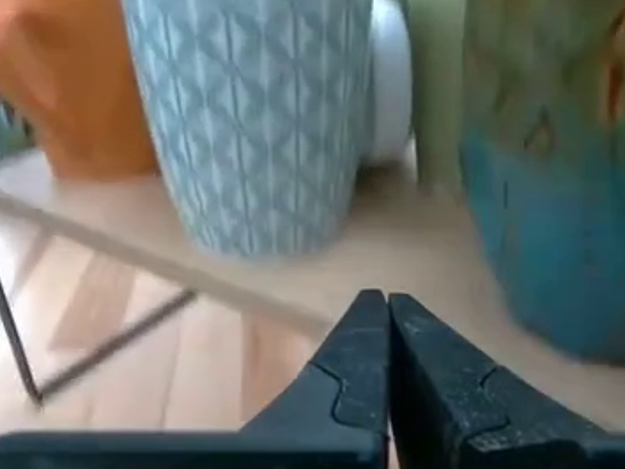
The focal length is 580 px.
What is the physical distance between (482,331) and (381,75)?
0.315 feet

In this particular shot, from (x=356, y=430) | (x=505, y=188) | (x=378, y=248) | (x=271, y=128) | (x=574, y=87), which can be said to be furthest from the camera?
(x=378, y=248)

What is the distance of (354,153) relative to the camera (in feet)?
0.65

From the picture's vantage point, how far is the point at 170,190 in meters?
0.19

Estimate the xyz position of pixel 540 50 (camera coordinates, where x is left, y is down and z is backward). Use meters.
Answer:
(-0.043, -0.035, -0.107)

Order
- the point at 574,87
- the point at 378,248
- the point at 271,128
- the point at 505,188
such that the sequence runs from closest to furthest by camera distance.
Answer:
the point at 574,87 < the point at 505,188 < the point at 271,128 < the point at 378,248

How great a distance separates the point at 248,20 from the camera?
14.6cm

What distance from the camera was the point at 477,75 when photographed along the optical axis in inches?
4.90

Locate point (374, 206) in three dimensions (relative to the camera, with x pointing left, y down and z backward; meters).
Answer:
(-0.025, -0.011, -0.228)

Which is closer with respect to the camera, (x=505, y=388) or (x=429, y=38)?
(x=505, y=388)

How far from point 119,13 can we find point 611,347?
0.681ft

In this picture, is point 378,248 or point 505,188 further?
point 378,248

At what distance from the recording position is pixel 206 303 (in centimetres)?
44.2

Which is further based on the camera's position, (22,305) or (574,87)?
(22,305)

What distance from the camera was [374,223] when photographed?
21.5 centimetres

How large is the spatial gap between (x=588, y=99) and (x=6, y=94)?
0.21 meters

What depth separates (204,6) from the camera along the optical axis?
0.14 metres

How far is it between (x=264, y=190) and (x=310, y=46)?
44 mm

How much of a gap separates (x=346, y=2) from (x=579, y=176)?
84 millimetres

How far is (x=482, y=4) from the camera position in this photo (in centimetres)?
11.5

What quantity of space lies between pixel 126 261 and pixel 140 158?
0.231 ft

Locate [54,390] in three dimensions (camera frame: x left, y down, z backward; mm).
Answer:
(159, 96, -360)

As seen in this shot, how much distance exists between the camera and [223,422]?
331mm
